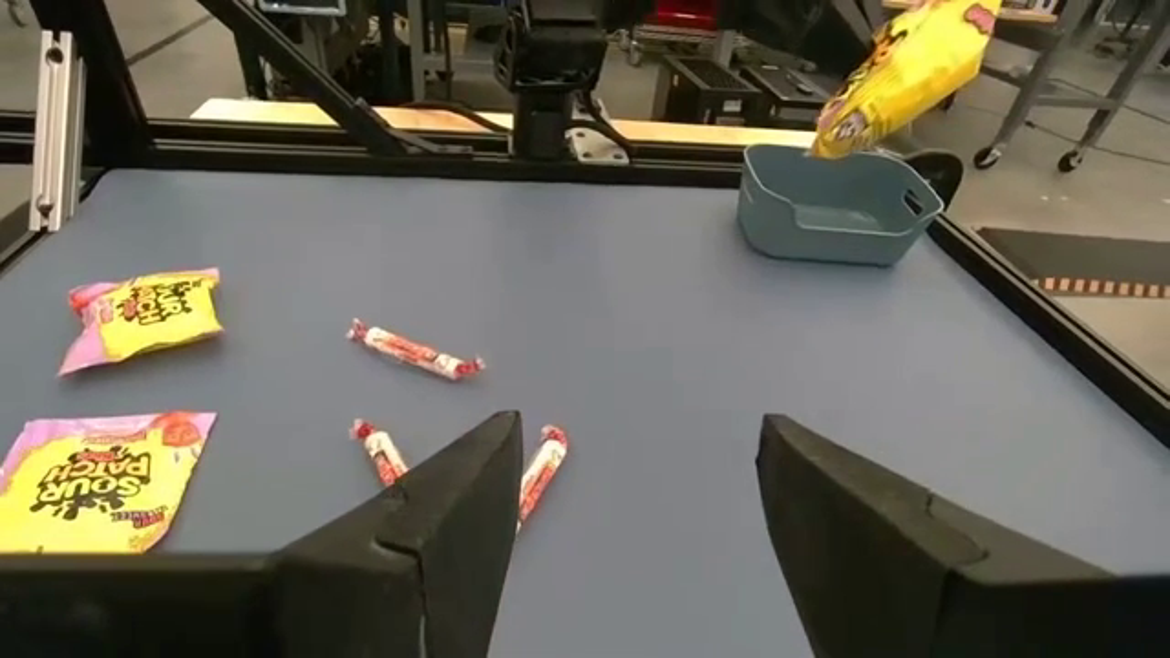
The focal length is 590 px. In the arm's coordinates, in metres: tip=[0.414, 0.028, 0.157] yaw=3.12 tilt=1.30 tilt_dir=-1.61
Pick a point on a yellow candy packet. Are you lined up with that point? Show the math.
Yellow candy packet: pixel (95, 472)
Spot straight below the gripper: below the image
Offset right in the image ≈ -0.224 m
Offset up in the image ≈ 0.096 m
Image right, in the arm's axes = (cos(yaw), sin(yaw)) = (cos(3.12), sin(3.12)) = (-1.000, 0.022)
Image up, in the arm's axes = (-sin(yaw), cos(yaw)) = (-0.022, -1.000)
Move = offset right × image right + offset up × image up = -0.224 × (-1.000, 0.022) + 0.096 × (-0.022, -1.000) = (0.222, -0.101) m
Goal = tip + move = (0.414, 0.028) + (0.222, -0.101) = (0.636, -0.073) m
Length of the move = √(0.222² + (-0.101)²) = 0.244 m
Lined up (within 0.02 m)? 0.244 ≥ 0.02, so no
